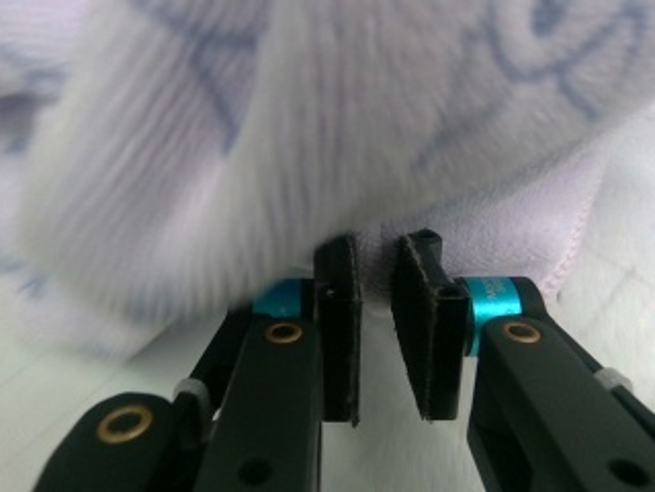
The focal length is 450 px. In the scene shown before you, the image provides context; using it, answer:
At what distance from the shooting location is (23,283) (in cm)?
13.4

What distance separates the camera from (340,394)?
0.252 feet

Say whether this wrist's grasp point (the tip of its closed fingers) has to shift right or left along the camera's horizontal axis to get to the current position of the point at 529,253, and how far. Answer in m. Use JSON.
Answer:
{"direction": "right", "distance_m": 0.037}

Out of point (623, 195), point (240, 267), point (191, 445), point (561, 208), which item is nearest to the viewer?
point (191, 445)

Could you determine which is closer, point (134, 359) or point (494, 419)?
point (494, 419)

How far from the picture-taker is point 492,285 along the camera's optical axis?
3.05 inches

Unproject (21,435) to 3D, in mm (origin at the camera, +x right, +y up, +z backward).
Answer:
(-76, -47, -110)

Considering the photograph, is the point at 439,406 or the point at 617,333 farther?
the point at 617,333

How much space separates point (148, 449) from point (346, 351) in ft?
0.111

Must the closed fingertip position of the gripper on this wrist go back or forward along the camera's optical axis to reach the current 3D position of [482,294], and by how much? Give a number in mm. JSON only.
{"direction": "back", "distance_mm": 36}

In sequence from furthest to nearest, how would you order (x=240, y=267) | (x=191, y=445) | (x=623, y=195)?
1. (x=623, y=195)
2. (x=240, y=267)
3. (x=191, y=445)

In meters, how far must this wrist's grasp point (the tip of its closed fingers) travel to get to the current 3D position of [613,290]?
0.067

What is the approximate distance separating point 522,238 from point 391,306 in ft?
0.111

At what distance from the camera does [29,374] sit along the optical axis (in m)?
0.118

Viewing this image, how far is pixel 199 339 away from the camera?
0.112 metres

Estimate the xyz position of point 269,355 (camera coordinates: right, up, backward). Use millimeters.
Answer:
(-8, -15, -63)

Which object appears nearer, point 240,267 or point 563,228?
point 240,267

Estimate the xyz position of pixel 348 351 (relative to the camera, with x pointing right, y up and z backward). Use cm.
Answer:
(0.4, -1.8, -7.4)

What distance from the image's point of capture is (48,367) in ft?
0.389

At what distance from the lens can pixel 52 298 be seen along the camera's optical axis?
0.125 metres

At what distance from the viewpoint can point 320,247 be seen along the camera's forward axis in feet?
0.275

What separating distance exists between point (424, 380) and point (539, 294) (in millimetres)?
25

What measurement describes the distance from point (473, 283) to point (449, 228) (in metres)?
0.022

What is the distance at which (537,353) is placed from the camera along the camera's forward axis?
0.210 feet

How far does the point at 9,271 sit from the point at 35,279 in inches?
0.45

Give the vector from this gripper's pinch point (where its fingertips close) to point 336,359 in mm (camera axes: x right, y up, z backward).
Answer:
(-7, -13, 38)

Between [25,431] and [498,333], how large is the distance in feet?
0.376
